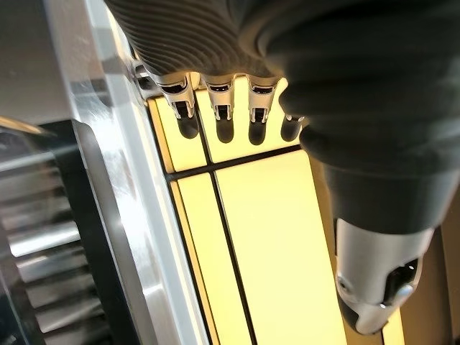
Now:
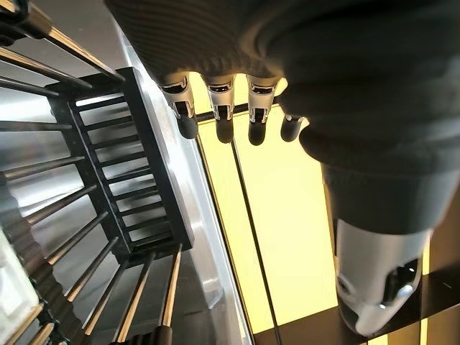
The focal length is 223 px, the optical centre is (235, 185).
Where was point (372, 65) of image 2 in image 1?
on the gripper
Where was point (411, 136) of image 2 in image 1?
on the gripper
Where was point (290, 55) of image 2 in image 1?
on the gripper
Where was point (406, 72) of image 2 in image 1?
on the gripper
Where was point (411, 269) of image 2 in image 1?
on the gripper
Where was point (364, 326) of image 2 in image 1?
on the gripper
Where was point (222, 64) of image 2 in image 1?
on the gripper
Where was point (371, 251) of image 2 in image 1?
on the gripper
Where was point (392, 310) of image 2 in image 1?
on the gripper
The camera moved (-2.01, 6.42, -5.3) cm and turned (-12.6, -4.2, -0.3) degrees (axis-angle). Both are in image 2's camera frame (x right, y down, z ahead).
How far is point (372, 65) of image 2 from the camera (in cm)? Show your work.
In image 1: it moves with the camera, so can't triangulate
Estimated depth: about 4.3 cm
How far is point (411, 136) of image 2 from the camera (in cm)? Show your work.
In image 1: it moves with the camera, so can't triangulate
Estimated depth: about 4.4 cm
